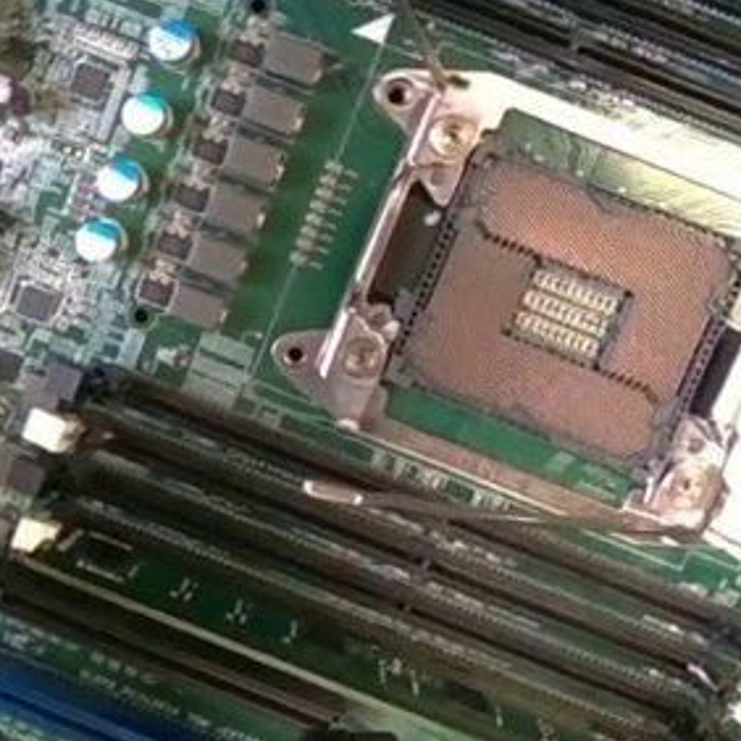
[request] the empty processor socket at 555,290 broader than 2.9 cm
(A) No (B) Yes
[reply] (B)
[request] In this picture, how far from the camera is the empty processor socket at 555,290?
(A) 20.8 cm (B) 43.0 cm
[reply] (A)
